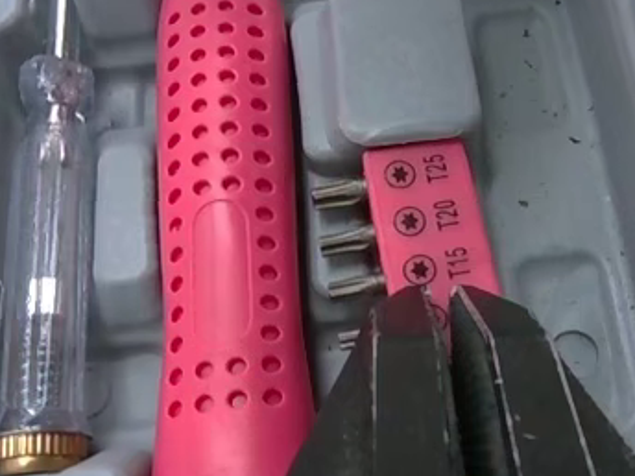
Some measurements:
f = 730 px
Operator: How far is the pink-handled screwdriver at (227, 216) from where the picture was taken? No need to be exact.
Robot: 0.11 meters
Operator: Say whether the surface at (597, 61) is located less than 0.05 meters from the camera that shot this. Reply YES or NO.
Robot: NO
